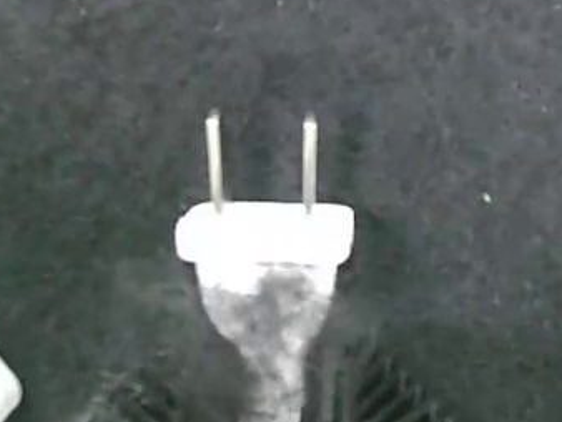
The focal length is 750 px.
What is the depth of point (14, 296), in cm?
11.8
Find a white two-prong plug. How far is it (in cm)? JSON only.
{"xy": [266, 256], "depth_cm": 10.7}
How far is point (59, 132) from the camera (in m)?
0.111
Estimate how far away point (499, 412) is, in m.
0.125
